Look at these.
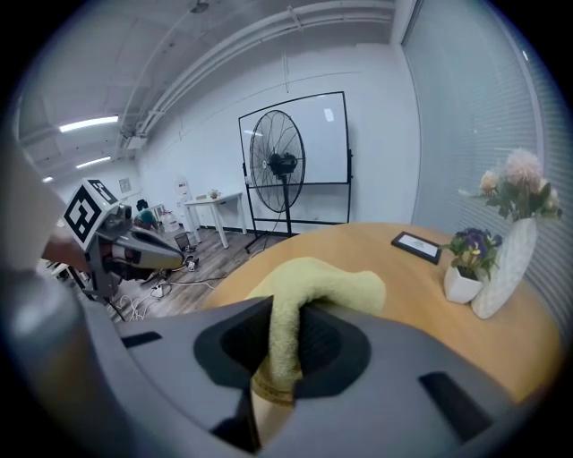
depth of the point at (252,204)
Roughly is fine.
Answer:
Approx. 2.0 m.
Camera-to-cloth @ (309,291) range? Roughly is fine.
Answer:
Approx. 0.1 m.
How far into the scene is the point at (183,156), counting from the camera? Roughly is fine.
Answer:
Approx. 2.3 m.
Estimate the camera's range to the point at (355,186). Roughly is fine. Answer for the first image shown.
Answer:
Approx. 1.4 m.
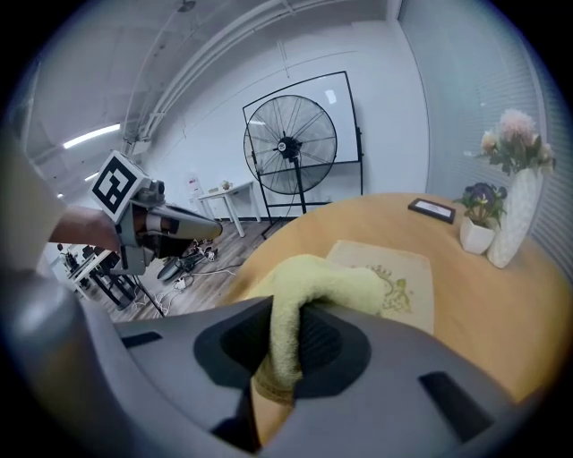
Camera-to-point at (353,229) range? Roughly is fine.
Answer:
Approx. 0.3 m.
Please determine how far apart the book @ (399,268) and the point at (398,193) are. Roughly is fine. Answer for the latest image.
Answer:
Approx. 0.5 m.
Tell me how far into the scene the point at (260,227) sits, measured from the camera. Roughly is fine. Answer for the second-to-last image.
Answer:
Approx. 2.2 m.
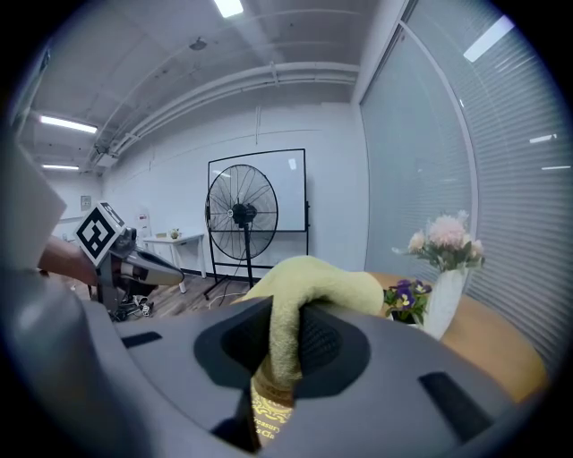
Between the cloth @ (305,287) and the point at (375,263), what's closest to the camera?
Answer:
The cloth @ (305,287).
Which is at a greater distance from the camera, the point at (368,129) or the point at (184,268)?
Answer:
The point at (184,268).
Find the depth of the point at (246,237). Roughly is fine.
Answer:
Approx. 1.1 m.
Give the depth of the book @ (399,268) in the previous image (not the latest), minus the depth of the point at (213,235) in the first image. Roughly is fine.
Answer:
-2.2 m.
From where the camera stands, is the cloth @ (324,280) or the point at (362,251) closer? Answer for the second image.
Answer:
The cloth @ (324,280).
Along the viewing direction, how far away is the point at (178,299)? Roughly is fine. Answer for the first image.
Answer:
Approx. 1.1 m.
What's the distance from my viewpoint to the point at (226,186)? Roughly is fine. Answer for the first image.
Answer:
Approx. 2.1 m.
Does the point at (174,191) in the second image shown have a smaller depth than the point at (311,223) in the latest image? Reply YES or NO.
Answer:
NO.
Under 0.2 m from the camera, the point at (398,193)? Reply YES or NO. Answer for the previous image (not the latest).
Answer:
NO.
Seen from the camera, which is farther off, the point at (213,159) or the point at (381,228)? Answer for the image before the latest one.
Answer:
The point at (213,159).
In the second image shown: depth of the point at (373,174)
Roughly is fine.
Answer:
Approx. 1.3 m.
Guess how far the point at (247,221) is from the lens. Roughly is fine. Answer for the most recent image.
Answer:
Approx. 1.1 m.
